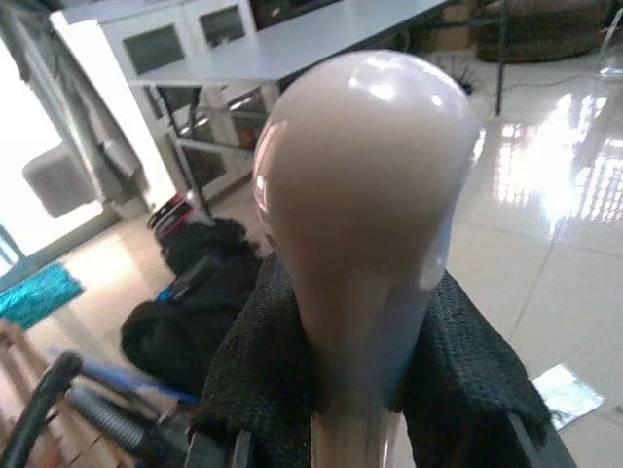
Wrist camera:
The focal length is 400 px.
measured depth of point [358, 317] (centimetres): 5.6
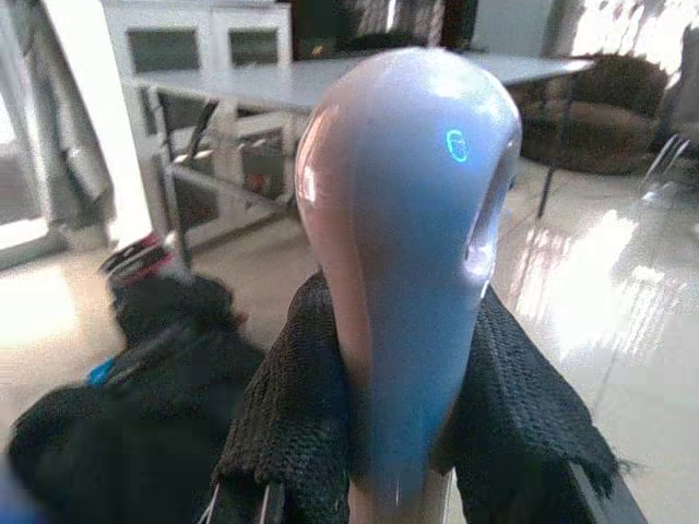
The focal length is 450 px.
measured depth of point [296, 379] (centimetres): 6.3
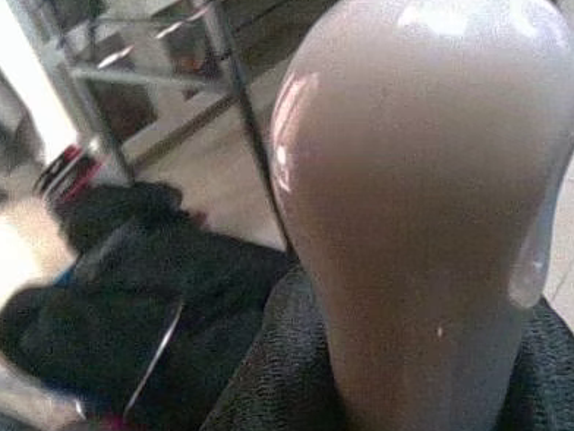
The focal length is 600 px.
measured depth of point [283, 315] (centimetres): 7.1
